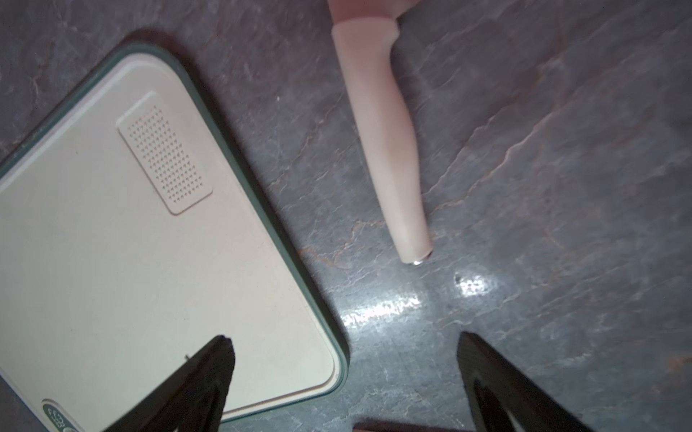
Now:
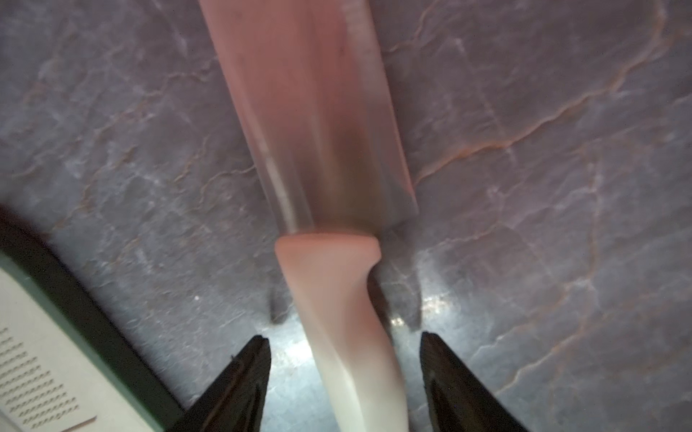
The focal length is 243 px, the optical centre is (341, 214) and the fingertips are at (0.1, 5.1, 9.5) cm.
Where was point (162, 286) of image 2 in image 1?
[257, 90]
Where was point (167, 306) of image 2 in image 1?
[259, 107]
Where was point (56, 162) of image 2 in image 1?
[204, 3]
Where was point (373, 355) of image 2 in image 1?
[396, 109]
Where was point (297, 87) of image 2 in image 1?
out of view
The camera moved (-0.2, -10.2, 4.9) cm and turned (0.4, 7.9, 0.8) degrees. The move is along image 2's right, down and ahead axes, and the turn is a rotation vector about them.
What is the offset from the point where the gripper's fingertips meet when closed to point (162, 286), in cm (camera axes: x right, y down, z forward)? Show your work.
In image 1: (257, 90)
Lens distortion: small, but non-square pixels can throw off triangulation
Estimated depth ≈ 10.2 cm
Right of the camera ≈ -7.6 cm
Down from the camera ≈ 2.8 cm
Offset = (right, down, depth) - fingertips = (-7.6, 2.8, 10.2) - (0.1, 5.1, 9.5) = (-7.7, -2.3, 0.7) cm
Would the fingertips close on that exact spot? no
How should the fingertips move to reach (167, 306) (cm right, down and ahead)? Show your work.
In image 1: (259, 107)
Lens distortion: small, but non-square pixels can throw off triangulation
Estimated depth ≈ 10.5 cm
Right of the camera ≈ -7.6 cm
Down from the camera ≈ 3.8 cm
Offset = (right, down, depth) - fingertips = (-7.6, 3.8, 10.5) - (0.1, 5.1, 9.5) = (-7.7, -1.3, 1.0) cm
Would the fingertips close on that exact spot? no
